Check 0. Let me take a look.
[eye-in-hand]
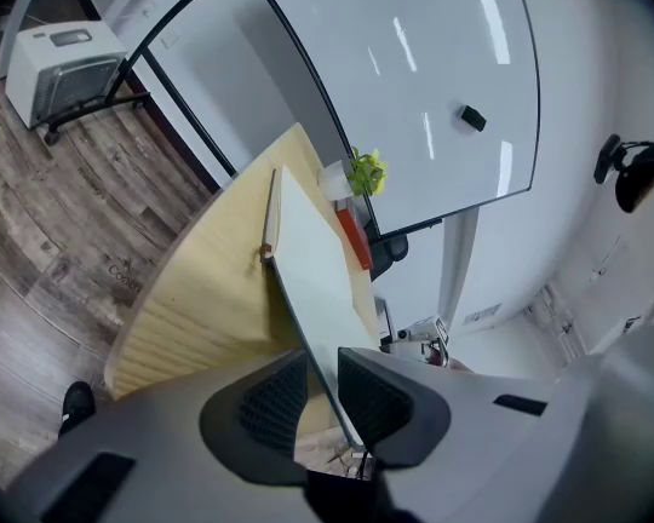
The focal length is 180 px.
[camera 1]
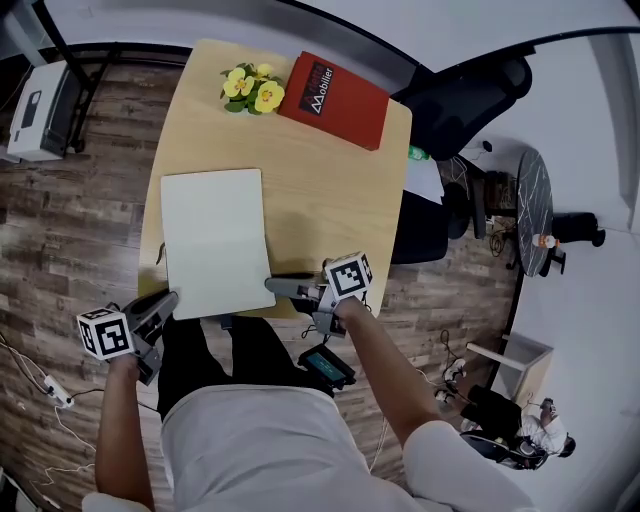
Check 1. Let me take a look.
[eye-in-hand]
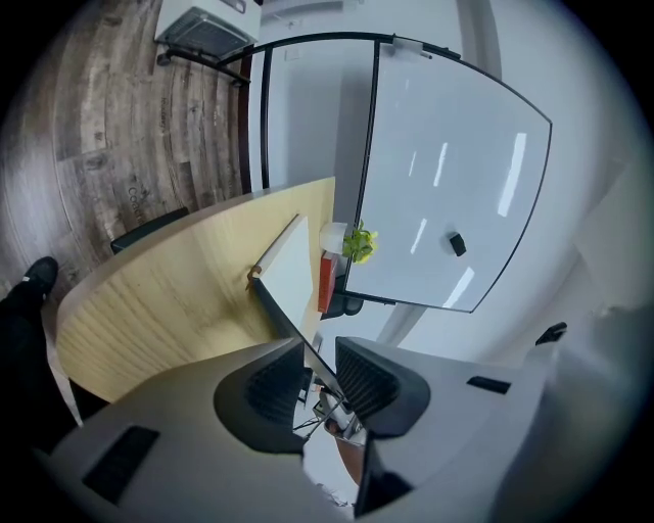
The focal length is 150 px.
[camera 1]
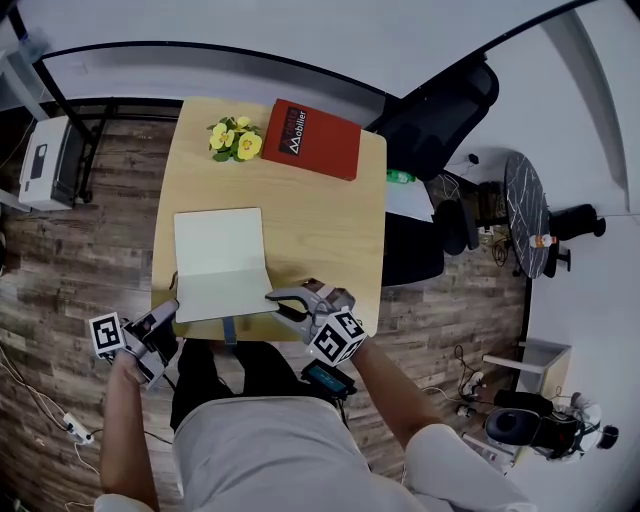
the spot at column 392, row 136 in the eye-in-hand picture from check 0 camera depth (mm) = 545
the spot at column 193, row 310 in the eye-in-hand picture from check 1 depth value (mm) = 92
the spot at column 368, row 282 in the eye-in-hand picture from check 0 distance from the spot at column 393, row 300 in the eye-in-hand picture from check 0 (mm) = 1413
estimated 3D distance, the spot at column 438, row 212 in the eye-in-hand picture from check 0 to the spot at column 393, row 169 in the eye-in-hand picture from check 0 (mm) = 338
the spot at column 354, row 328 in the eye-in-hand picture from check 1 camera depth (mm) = 1554
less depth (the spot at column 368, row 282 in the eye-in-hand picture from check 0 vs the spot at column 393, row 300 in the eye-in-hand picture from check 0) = spot at column 368, row 282 in the eye-in-hand picture from check 0
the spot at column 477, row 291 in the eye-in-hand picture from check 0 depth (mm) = 1617
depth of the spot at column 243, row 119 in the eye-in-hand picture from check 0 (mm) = 702
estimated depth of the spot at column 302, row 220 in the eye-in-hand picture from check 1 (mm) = 260
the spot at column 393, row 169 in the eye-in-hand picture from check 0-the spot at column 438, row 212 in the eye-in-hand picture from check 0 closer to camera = spot at column 393, row 169 in the eye-in-hand picture from check 0
